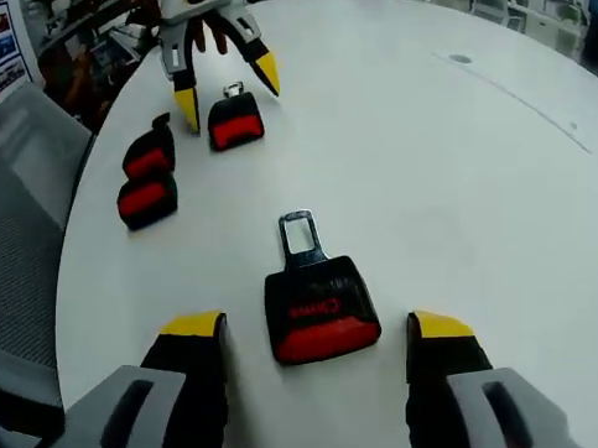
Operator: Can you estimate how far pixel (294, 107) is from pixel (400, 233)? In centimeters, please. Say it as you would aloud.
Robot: Eighteen centimetres
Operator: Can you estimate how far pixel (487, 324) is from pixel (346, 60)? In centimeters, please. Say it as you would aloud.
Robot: Thirty-eight centimetres
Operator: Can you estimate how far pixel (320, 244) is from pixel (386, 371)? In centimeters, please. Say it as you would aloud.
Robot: Eight centimetres
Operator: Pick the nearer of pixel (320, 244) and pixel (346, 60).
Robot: Pixel (320, 244)
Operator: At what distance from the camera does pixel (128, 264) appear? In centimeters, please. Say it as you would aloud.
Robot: Seventeen centimetres
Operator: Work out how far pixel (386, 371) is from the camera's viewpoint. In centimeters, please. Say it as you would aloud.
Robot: Eleven centimetres
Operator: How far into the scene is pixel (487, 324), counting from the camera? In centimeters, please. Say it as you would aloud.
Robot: Eleven centimetres
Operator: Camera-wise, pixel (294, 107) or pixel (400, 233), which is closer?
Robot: Pixel (400, 233)
